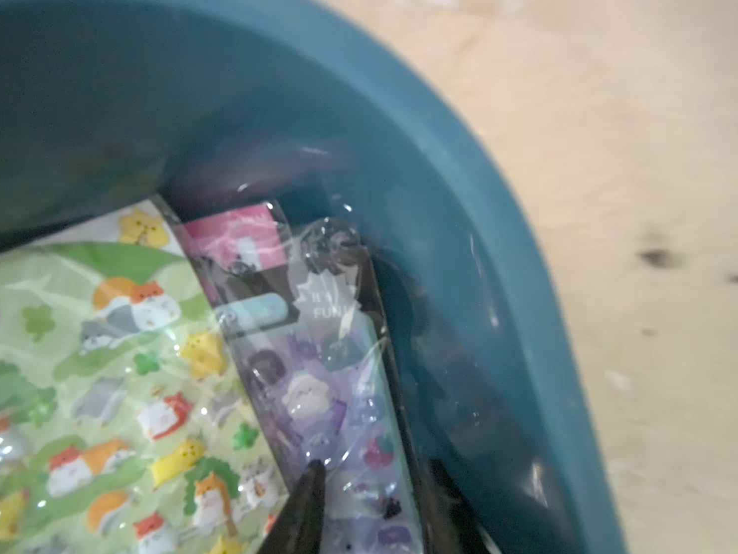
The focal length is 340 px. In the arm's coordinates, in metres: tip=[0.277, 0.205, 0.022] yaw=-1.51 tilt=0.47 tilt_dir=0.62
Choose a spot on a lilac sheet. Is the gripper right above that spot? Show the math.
Lilac sheet: pixel (331, 403)
Where the gripper would land: (375, 487)
Error right in the image: about -0.013 m
Error up in the image: about 0.022 m
Image right, in the arm's axes = (cos(yaw), sin(yaw)) = (cos(-1.51), sin(-1.51)) = (0.061, -0.998)
Image up, in the arm's axes = (-sin(yaw), cos(yaw)) = (0.998, 0.061)
Move = error right * image right + error up * image up = -0.013 * (0.061, -0.998) + 0.022 * (0.998, 0.061) = (0.021, 0.014) m
Goal = tip + move = (0.277, 0.205) + (0.021, 0.014) = (0.298, 0.219) m
Length of the move = sqrt(0.021^2 + 0.014^2) = 0.025 m
Lined up (within 0.02 m)? 0.025 >= 0.02, so no
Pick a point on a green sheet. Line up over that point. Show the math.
Green sheet: pixel (56, 413)
Where the gripper would land: (375, 487)
Error right in the image: about -0.079 m
Error up in the image: about 0.022 m
Image right, in the arm's axes = (cos(yaw), sin(yaw)) = (cos(-1.51), sin(-1.51)) = (0.061, -0.998)
Image up, in the arm's axes = (-sin(yaw), cos(yaw)) = (0.998, 0.061)
Move = error right * image right + error up * image up = -0.079 * (0.061, -0.998) + 0.022 * (0.998, 0.061) = (0.017, 0.080) m
Goal = tip + move = (0.277, 0.205) + (0.017, 0.080) = (0.294, 0.285) m
Length of the move = sqrt(0.017^2 + 0.080^2) = 0.082 m
Lined up already (within 0.02 m)? 0.082 >= 0.02, so no
